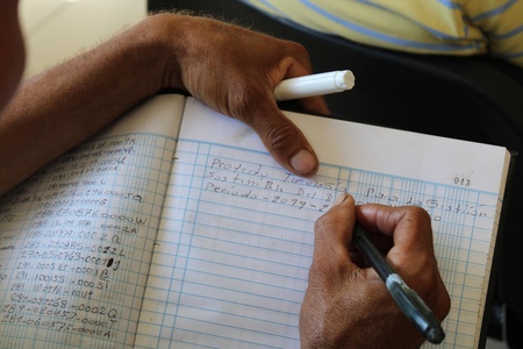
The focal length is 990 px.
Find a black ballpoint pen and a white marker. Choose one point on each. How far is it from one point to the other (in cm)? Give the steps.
Black ballpoint pen: pixel (400, 290), depth ≈ 62.2 cm
White marker: pixel (314, 85), depth ≈ 72.3 cm
Gap across the image ≈ 14.6 cm
Depth gap = 72.3 − 62.2 = 10.1 cm
Total distance = √(gap across the image² + depth gap²) = √(14.6² + 10.1²) = 17.8 cm
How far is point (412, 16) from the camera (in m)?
0.789
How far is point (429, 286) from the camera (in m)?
0.656
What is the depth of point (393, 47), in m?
0.820
